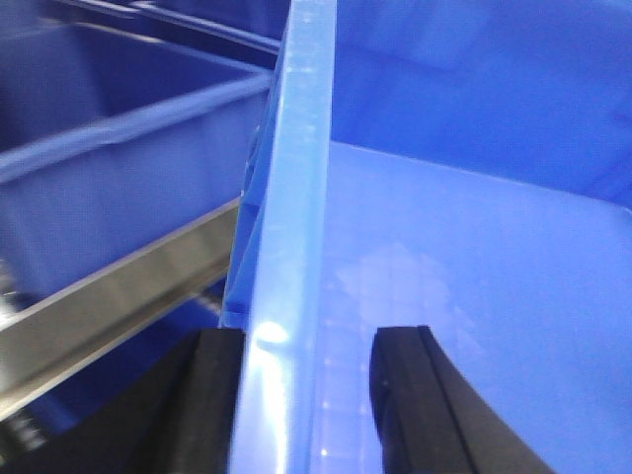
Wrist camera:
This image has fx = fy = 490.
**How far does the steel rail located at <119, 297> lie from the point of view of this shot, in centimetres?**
51.7 centimetres

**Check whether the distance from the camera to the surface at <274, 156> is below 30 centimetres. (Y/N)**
Y

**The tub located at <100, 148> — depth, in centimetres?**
42.8 centimetres

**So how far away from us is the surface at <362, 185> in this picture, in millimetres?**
336 millimetres

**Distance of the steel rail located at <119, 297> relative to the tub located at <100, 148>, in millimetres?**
172 millimetres

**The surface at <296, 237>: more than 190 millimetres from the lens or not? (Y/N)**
N

